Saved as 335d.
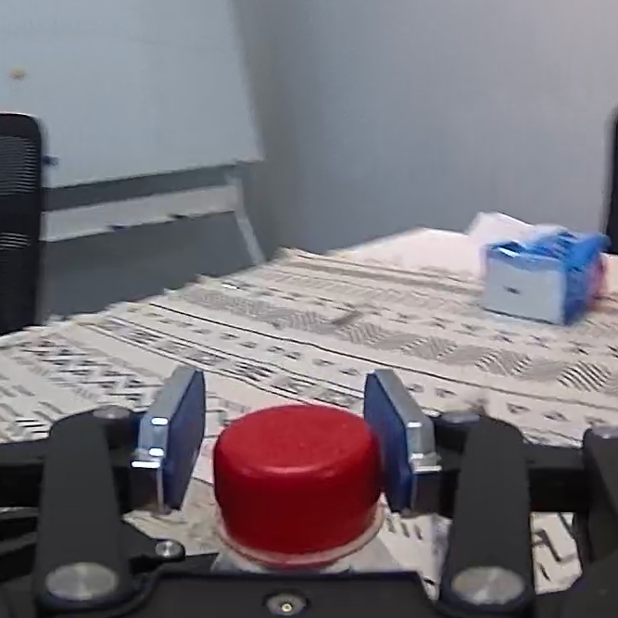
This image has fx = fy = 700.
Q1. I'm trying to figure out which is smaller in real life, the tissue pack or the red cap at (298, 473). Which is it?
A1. The red cap

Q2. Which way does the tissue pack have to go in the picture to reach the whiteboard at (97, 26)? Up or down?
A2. Up

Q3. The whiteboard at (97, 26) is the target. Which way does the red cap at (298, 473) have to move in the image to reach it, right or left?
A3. Left

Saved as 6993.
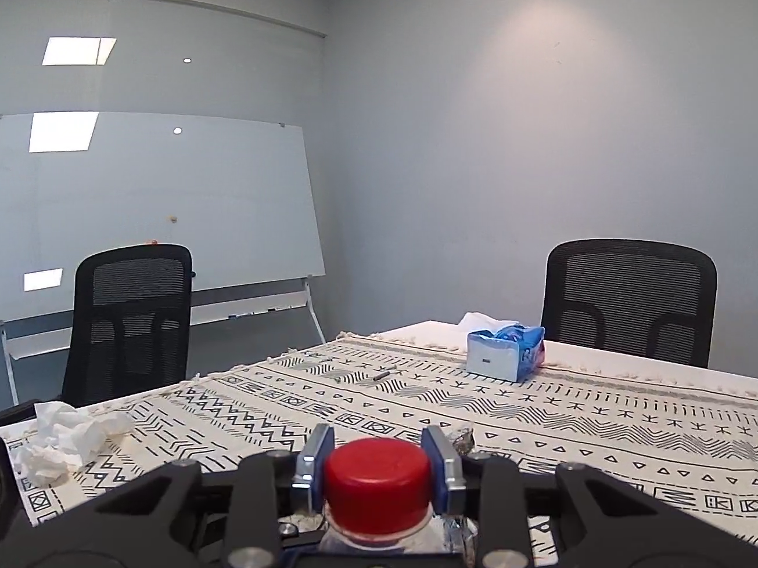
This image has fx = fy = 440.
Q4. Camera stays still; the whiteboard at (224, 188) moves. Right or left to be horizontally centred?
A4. Right

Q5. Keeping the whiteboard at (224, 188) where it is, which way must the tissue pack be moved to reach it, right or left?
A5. Left

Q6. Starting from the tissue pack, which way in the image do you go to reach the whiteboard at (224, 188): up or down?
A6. Up

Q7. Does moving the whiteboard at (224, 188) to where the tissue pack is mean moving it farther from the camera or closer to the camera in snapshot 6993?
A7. Closer

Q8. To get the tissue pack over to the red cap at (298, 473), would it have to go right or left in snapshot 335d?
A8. Left

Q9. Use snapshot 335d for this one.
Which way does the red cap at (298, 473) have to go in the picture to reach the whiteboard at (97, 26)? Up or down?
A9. Up

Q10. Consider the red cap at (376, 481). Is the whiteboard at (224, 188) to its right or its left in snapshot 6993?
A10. Left

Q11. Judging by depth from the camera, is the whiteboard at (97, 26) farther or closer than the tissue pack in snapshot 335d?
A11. Farther

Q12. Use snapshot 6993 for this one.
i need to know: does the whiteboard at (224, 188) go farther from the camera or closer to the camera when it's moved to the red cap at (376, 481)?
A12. Closer

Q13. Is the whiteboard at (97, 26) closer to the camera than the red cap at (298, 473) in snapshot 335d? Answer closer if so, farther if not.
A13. Farther

